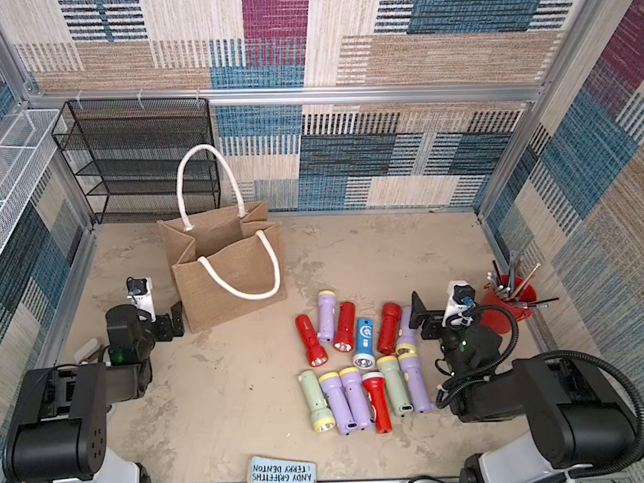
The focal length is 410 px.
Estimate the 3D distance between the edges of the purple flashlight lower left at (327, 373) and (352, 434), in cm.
12.8
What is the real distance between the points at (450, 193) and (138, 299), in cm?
94.1
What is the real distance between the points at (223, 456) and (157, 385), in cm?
21.4
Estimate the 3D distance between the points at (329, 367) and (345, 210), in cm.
53.9
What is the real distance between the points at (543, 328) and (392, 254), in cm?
40.0
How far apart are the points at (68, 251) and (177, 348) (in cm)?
47.0
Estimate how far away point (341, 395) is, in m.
0.864
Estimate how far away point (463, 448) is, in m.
0.824
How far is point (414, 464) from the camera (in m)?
0.809
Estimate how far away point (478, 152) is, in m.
1.121
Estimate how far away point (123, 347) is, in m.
0.736
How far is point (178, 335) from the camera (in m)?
0.893
